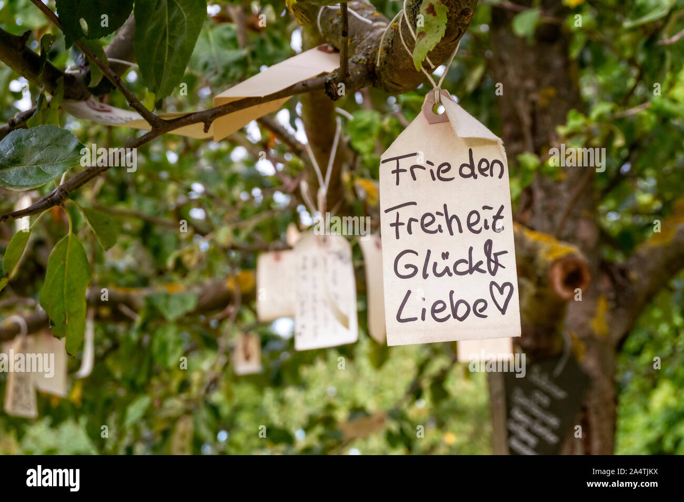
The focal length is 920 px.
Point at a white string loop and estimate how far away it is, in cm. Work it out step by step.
Pixel: (319, 175)
Edges: (311, 214), (337, 117)
Size in pixels = sqrt((337 - 311)^2 + (214 - 117)^2) = 100 px
True size: about 7.1 cm
Depth = focal length * true size / size in pixels = 920 * 7.1 / 100 = 65.3 cm
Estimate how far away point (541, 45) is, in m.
0.912
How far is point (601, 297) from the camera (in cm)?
83.6
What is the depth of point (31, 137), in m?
0.417
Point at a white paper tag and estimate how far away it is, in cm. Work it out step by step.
Pixel: (447, 233)
Edges: (443, 91), (453, 340)
Size in pixels = sqrt((453 - 443)^2 + (340 - 91)^2) = 249 px
True size: about 11.7 cm
Depth = focal length * true size / size in pixels = 920 * 11.7 / 249 = 43.2 cm
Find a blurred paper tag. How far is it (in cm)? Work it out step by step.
Pixel: (233, 94)
Edges: (71, 114), (338, 65)
Size in pixels = sqrt((338 - 71)^2 + (114 - 65)^2) = 271 px
True size: about 14.0 cm
Depth = focal length * true size / size in pixels = 920 * 14.0 / 271 = 47.5 cm
